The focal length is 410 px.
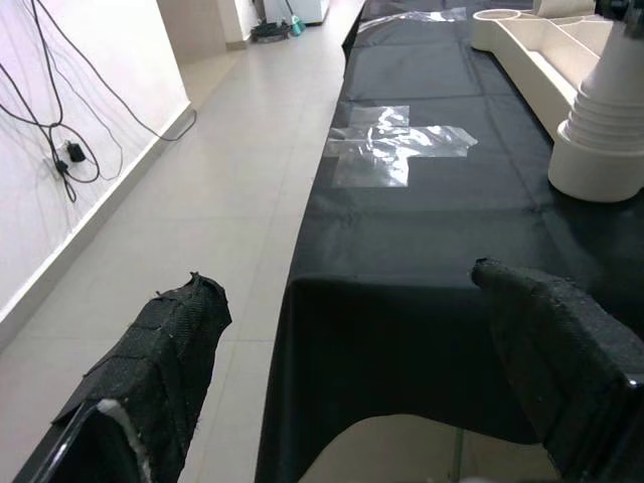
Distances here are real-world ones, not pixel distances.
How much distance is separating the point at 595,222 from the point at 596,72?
81 millimetres

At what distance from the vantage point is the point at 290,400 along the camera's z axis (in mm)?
217

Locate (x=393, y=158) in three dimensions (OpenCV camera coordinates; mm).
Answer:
(50, -64, 307)

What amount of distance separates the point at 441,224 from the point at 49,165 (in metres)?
1.373

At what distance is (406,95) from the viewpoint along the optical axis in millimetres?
401

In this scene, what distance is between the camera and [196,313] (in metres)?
0.082

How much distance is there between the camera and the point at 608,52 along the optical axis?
0.211 m

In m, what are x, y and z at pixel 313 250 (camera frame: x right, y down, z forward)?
(-0.008, 0.004, 0.234)

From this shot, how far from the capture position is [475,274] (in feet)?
0.352

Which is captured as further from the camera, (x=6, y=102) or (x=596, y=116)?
(x=6, y=102)

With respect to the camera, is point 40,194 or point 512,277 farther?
point 40,194

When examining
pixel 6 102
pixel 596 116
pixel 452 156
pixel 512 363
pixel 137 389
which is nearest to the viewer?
pixel 137 389

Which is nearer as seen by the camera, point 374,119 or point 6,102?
point 374,119

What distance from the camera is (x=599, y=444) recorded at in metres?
0.063

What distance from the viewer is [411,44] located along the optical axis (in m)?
0.529

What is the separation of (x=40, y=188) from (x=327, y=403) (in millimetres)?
1321

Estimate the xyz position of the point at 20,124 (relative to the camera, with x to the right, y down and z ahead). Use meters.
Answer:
(-0.860, -0.336, 1.142)

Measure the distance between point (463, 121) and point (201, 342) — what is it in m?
0.321

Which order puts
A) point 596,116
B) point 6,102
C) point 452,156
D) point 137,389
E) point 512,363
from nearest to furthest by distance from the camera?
1. point 137,389
2. point 512,363
3. point 596,116
4. point 452,156
5. point 6,102

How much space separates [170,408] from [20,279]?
4.465 ft

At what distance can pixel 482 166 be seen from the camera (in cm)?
28.6

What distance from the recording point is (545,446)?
76mm

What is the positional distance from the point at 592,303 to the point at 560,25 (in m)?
0.457
